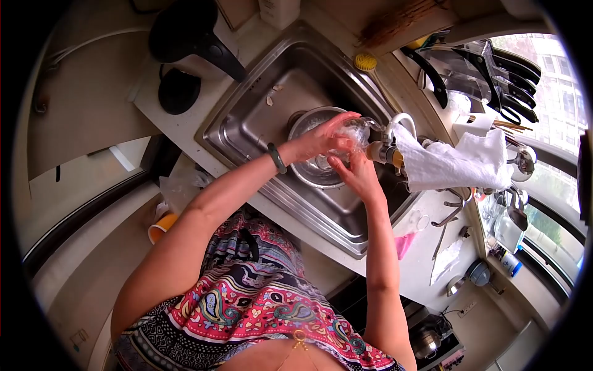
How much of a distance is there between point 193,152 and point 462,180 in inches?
22.70

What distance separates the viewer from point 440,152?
0.204m

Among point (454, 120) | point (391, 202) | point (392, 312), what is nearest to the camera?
point (392, 312)

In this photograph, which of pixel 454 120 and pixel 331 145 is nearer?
pixel 331 145

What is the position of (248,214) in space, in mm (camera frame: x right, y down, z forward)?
(-206, 138, 698)

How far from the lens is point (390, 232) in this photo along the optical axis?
349 millimetres

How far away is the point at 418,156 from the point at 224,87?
18.41 inches

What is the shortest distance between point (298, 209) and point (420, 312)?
3.881ft

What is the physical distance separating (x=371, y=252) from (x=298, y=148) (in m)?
0.263

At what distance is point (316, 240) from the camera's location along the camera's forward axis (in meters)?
0.581

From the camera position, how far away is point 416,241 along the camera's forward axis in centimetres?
65.8

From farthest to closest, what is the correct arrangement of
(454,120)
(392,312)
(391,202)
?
(391,202) > (454,120) > (392,312)

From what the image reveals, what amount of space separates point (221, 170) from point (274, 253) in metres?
0.277

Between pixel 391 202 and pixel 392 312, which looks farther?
pixel 391 202

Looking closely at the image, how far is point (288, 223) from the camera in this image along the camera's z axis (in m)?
0.555

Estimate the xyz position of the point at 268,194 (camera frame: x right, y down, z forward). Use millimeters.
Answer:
(-94, 45, 523)

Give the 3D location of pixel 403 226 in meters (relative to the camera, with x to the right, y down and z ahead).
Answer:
(0.375, 0.177, 0.618)

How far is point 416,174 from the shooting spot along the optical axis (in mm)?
177

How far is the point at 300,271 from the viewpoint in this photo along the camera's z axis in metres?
0.617

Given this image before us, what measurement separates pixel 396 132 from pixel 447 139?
434 mm

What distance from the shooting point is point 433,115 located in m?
0.438

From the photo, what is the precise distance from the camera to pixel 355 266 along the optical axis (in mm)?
639
